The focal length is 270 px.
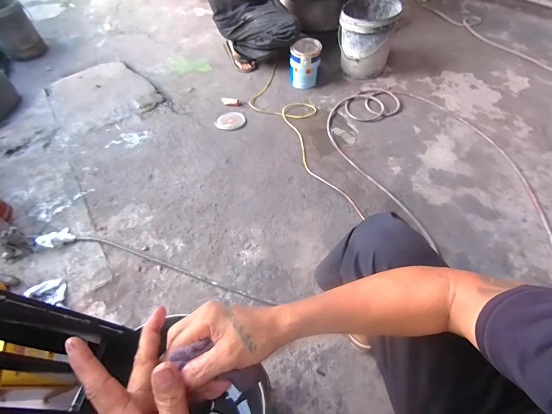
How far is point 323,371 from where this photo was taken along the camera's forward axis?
761mm

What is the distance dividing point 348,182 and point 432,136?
0.49m

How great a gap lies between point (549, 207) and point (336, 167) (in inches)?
31.80

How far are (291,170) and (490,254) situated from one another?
799 millimetres

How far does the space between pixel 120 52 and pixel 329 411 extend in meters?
2.35

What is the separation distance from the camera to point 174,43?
1.89 m

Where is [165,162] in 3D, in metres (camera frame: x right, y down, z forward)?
(-0.489, -0.198, 1.206)

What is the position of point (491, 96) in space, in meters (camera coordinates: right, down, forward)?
(1.074, -0.553, 1.358)

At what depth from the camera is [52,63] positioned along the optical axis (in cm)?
185.0

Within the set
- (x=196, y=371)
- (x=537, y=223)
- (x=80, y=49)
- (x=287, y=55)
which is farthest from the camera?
(x=80, y=49)

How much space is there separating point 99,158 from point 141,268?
64.1 cm

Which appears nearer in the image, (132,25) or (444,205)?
(444,205)

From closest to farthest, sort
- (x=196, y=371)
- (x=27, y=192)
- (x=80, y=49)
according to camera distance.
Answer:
(x=196, y=371)
(x=27, y=192)
(x=80, y=49)

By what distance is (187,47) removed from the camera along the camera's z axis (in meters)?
1.81

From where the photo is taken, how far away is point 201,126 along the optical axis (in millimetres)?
1375

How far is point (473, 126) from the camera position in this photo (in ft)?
4.16

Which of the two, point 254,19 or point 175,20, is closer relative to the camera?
point 254,19

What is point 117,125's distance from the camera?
54.64 inches

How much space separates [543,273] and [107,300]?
1.43m

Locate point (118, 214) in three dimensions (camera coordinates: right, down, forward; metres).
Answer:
(-0.624, 0.030, 1.078)

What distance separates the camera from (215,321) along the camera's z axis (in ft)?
0.95

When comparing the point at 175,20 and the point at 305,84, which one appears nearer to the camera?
the point at 305,84

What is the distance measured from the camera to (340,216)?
42.31 inches
